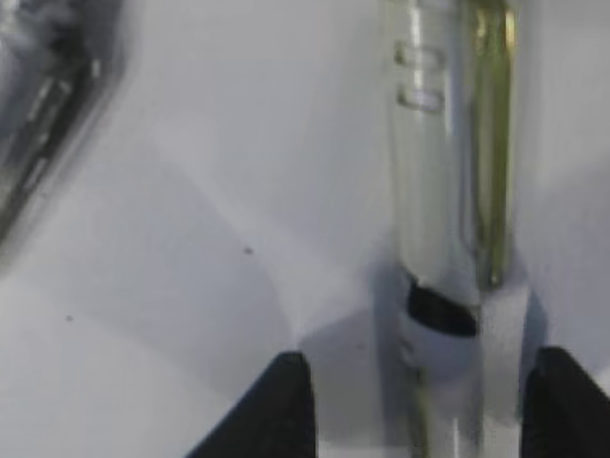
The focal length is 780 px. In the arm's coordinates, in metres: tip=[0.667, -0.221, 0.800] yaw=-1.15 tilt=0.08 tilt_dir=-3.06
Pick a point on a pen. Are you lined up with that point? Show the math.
Pen: pixel (449, 34)
Going straight down, the gripper lands at: (414, 372)
Offset right in the picture ≈ 0.003 m
Offset up in the picture ≈ 0.054 m
Picture right, in the arm's axes = (cos(yaw), sin(yaw)) = (cos(-1.15), sin(-1.15)) = (0.408, -0.913)
Picture up, in the arm's axes = (-sin(yaw), cos(yaw)) = (0.913, 0.408)
Move = offset right × picture right + offset up × picture up = 0.003 × (0.408, -0.913) + 0.054 × (0.913, 0.408) = (0.051, 0.019) m
Target = tip + move = (0.667, -0.221) + (0.051, 0.019) = (0.718, -0.202) m
Distance to move = √(0.051² + 0.019²) = 0.054 m
Lined up (within 0.02 m)? 0.054 ≥ 0.02, so no
